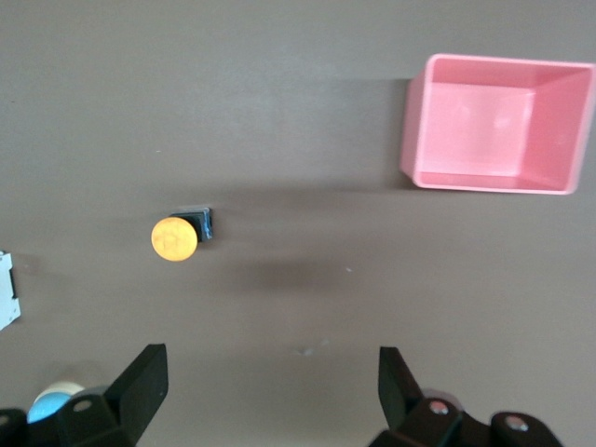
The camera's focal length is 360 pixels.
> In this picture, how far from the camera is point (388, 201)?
0.389 m.
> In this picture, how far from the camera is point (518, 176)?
0.382 m.
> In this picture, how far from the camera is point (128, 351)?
0.417 m.
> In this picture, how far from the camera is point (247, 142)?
0.370 m.
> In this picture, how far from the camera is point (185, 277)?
0.400 m.
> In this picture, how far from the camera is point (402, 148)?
0.375 m.
